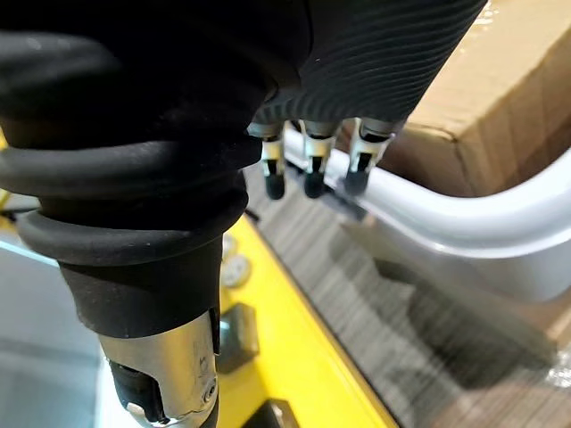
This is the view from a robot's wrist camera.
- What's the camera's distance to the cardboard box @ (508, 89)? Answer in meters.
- 0.141 meters.
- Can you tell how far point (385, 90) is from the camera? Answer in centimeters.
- 8.2 centimeters from the camera.
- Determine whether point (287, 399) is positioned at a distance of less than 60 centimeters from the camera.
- yes
